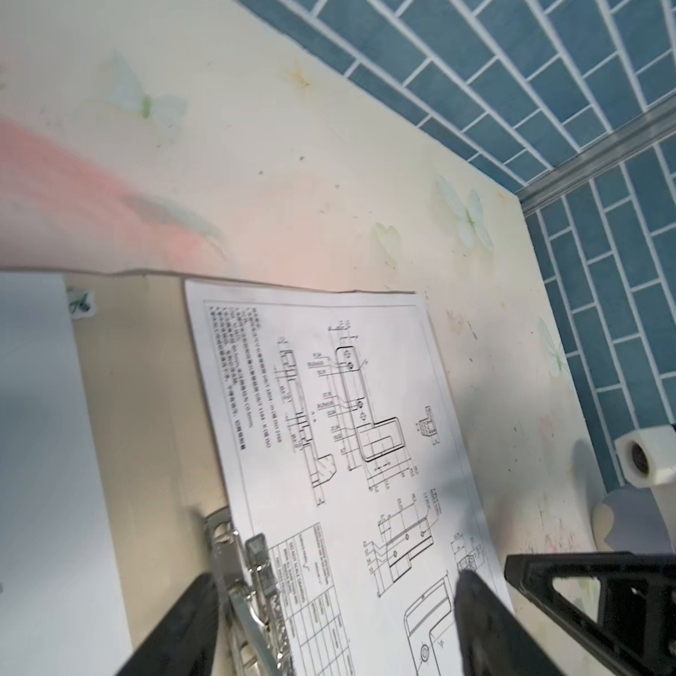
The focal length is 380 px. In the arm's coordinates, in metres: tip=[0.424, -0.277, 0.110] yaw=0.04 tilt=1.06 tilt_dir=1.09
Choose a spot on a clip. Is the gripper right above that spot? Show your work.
Clip: pixel (253, 585)
Going straight down, the gripper lands at: (184, 567)
Gap right in the picture ≈ 0.034 m
Gap up in the picture ≈ -0.008 m
Picture right, in the arm's axes = (cos(yaw), sin(yaw)) = (cos(0.04), sin(0.04)) = (0.999, 0.040)
Picture up, in the arm's axes = (-sin(yaw), cos(yaw)) = (-0.040, 0.999)
Move = gap right × picture right + gap up × picture up = 0.034 × (0.999, 0.040) + (-0.008) × (-0.040, 0.999) = (0.034, -0.007) m
Target = tip + move = (0.424, -0.277) + (0.034, -0.007) = (0.458, -0.284) m
Distance to move = √(0.034² + (-0.007)²) = 0.035 m
Lined up (within 0.02 m)? 0.035 ≥ 0.02, so no
